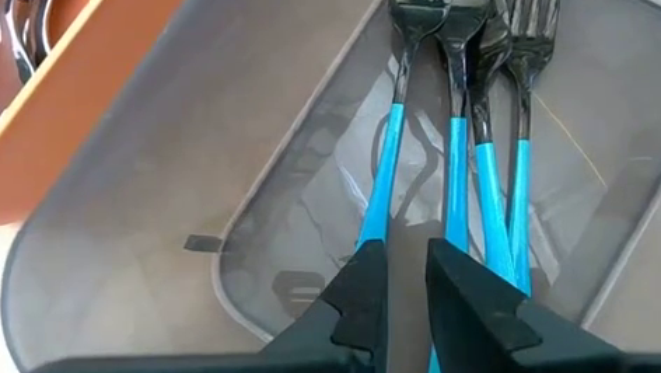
Which of these is closer to the viewer: the blue-handled forks at (455,185) or the spot at pixel (48,356)? The blue-handled forks at (455,185) is closer.
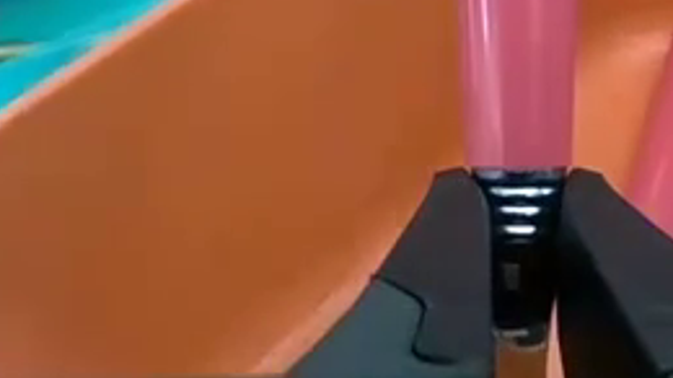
Which of these is closer to the viewer: the spot at pixel (120,60) or the spot at pixel (570,242)? The spot at pixel (570,242) is closer.
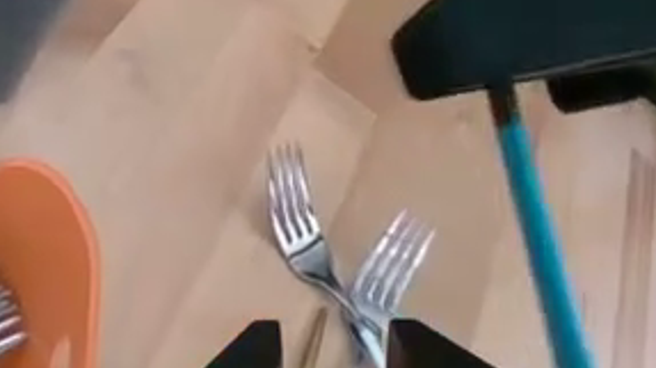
Which of these is closer to the viewer: the spot at pixel (618,14) or the spot at pixel (325,362)? The spot at pixel (618,14) is closer.
